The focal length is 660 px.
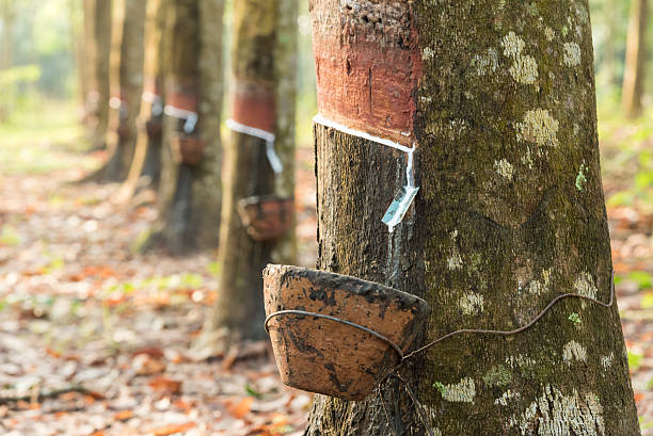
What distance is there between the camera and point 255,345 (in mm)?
4375

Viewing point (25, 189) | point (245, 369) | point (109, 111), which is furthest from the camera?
point (109, 111)

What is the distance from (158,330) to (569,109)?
3942 mm

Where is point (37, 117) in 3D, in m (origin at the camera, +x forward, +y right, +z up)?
(30.75, -13.36, 4.64)

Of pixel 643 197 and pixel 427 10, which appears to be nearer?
pixel 427 10

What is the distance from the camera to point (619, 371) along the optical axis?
1911 mm

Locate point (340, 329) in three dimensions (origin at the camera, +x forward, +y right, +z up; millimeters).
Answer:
(1692, 37, -285)

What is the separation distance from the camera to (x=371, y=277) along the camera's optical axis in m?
1.90

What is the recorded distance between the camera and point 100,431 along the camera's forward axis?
128 inches

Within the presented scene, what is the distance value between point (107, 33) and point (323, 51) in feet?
44.3

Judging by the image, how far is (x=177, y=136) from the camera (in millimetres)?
6684

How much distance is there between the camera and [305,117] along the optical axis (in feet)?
77.6

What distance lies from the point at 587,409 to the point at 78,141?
18.4m

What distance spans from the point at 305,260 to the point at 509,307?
524cm

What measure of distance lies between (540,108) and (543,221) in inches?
12.1

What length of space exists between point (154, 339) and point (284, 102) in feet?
6.50

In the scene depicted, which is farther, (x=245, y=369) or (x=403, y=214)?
(x=245, y=369)

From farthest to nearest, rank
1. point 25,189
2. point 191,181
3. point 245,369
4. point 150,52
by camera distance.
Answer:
point 25,189, point 150,52, point 191,181, point 245,369

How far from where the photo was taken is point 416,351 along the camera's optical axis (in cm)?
182

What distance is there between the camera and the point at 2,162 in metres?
15.5

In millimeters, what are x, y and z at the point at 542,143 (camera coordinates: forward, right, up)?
(1807, 587, 203)

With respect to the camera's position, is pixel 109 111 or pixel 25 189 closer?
pixel 25 189

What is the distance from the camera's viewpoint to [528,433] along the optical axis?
5.88ft
